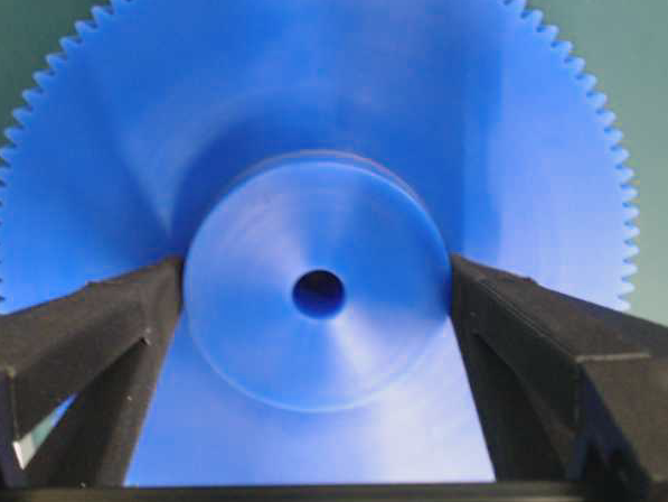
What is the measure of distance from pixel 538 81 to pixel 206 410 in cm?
11.8

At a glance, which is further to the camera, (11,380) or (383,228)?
(383,228)

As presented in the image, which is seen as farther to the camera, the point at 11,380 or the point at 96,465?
the point at 96,465

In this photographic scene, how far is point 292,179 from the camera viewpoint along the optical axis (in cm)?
16.1

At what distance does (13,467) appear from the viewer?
0.100 meters

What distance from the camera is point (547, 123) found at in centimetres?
16.8

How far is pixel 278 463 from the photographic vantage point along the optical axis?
0.196m

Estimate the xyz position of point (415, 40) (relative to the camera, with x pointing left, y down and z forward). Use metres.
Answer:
(-0.018, -0.047, 0.160)

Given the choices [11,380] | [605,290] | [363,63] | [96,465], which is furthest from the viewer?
[605,290]

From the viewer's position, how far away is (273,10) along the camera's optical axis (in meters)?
0.156

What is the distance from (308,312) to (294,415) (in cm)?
3.4

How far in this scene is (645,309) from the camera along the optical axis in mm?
199

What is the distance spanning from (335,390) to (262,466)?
37 millimetres

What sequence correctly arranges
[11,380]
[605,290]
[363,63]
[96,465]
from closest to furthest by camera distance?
1. [11,380]
2. [96,465]
3. [363,63]
4. [605,290]

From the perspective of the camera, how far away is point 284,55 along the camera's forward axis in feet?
0.524

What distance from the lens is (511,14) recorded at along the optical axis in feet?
0.526

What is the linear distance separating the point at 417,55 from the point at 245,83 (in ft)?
0.130

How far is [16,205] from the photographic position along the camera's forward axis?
0.550 ft

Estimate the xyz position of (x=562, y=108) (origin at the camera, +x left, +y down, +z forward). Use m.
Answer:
(-0.054, -0.034, 0.167)

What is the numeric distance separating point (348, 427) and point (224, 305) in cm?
5.2

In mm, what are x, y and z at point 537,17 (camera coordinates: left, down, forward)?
(-46, -53, 162)

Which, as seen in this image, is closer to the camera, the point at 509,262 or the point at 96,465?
the point at 96,465

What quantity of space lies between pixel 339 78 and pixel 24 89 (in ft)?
0.251
